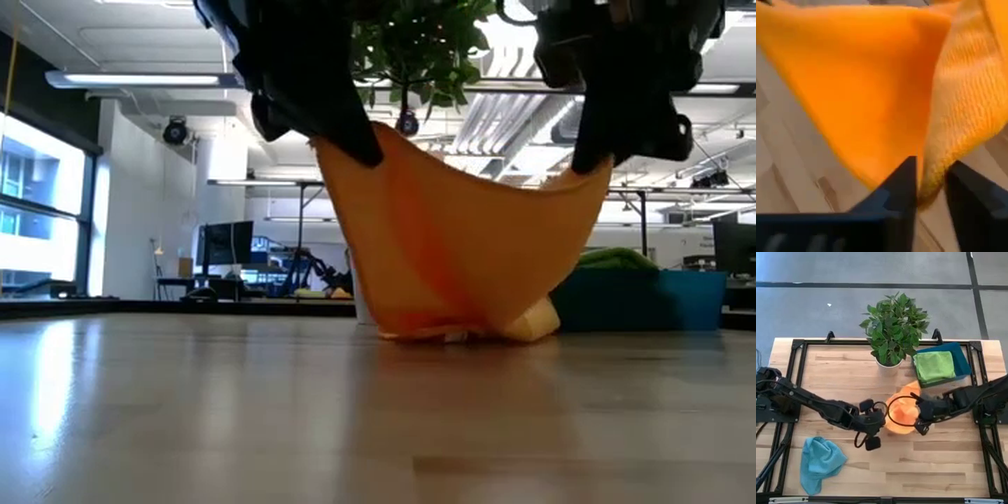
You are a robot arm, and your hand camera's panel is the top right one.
**Question:** The distance from the gripper fingertips to the orange towel located at column 931, row 177 is what in millimetres?
**Answer:** Something like 20 millimeters.

